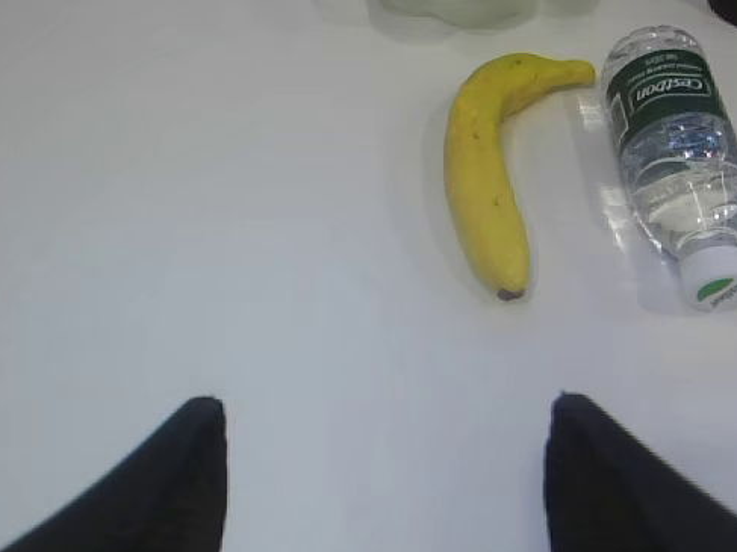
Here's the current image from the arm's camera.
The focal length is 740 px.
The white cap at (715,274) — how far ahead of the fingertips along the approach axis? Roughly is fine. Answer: 23 cm.
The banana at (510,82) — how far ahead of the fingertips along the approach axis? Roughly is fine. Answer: 38 cm.
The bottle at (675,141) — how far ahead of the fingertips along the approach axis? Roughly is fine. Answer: 29 cm.
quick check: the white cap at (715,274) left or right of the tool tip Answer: Right.
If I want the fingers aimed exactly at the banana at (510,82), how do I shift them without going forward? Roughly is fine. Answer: 8 cm to the right, 0 cm up.
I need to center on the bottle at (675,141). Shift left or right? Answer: Right.
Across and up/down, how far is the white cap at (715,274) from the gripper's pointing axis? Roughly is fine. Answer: 16 cm to the right, 7 cm down.
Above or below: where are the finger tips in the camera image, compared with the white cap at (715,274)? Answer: Below.
